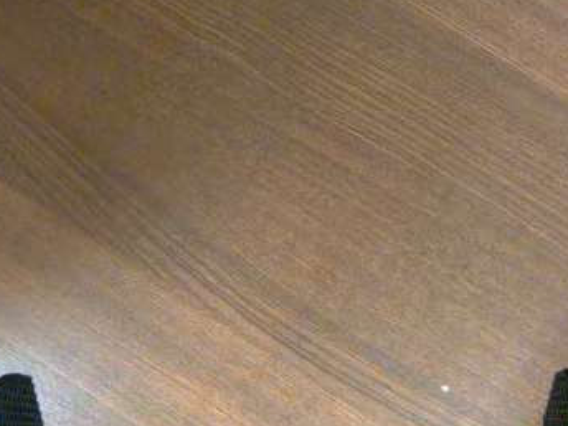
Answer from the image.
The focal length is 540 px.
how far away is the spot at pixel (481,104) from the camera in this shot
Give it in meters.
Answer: 0.40 meters.
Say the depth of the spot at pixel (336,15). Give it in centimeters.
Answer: 42 centimeters.
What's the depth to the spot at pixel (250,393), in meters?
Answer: 0.40 meters.
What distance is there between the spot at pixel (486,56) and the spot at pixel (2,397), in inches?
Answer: 16 inches.
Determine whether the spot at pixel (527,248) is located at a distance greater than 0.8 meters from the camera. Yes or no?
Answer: No.
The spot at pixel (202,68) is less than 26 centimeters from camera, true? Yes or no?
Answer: No.
